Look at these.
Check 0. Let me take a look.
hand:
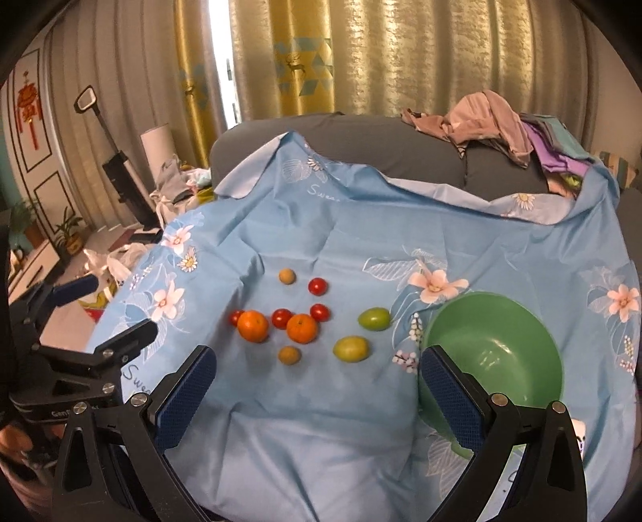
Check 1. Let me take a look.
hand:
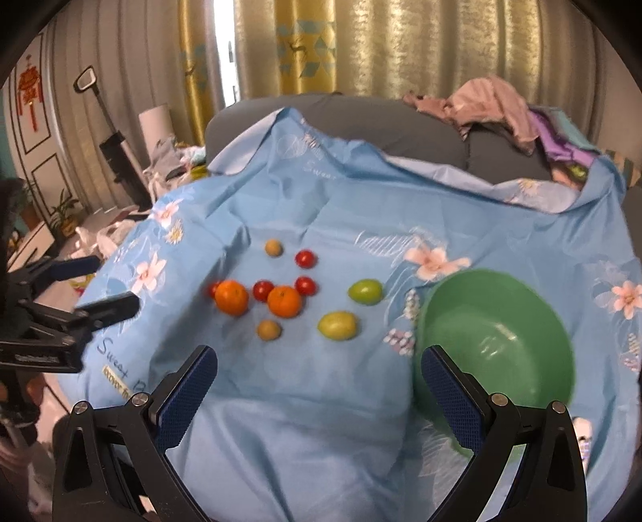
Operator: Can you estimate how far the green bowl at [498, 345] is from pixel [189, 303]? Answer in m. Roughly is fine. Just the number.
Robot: 0.41
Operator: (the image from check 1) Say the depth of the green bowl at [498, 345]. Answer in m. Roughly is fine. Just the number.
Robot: 0.25
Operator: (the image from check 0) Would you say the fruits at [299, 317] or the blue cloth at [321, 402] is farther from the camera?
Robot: fruits
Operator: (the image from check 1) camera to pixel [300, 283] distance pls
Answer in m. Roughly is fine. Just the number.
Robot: 0.33
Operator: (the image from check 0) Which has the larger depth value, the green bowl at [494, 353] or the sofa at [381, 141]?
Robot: sofa
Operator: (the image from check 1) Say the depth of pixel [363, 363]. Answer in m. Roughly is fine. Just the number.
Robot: 0.26
